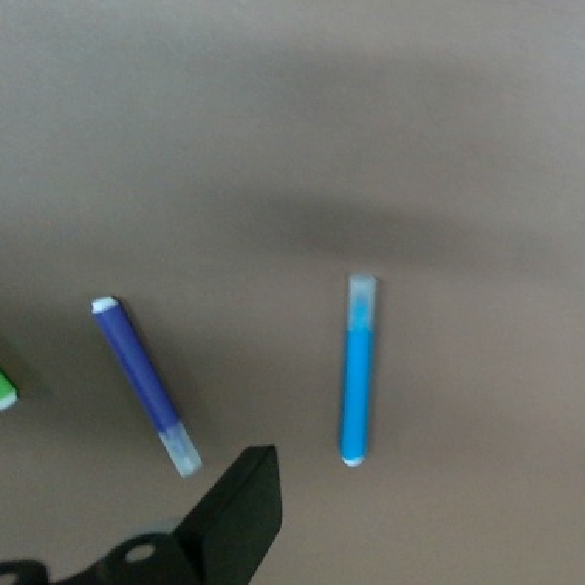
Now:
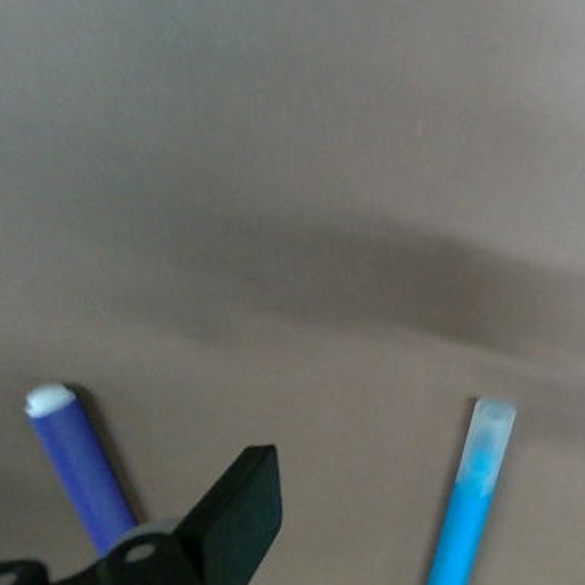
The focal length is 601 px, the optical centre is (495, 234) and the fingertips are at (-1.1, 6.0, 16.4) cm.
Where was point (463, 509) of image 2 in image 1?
[352, 343]
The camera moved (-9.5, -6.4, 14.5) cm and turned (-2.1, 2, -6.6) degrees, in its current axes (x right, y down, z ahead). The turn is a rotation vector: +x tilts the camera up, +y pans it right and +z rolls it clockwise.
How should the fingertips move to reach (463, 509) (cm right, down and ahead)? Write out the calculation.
In image 1: (352, 343)
Lens distortion: small
Without the rotation = (352, 343) rotated by (2.1, -2, 6.6) degrees = (320, 303)
Shift in y = 303 - 509 = -206 px
Pixels from centre = 303 - 234 = 69 px
Depth = (focal length * move down - pixels from centre * move ahead) / shift = (601 * (-6.4) - 69 * 14.5) / (-206) = (-3846.4 - 1000.5) / (-206) = -4846.9 / (-206) = 23.5 cm
Right of the camera ≈ -1.3 cm
Down from the camera ≈ 10.9 cm
Offset = (right, down, depth) - fingertips = (-1.3, 10.9, 23.5) - (-1.1, 6.0, 16.4) = (-0.2, 4.9, 7.1) cm
Would the fingertips close on that exact spot? no
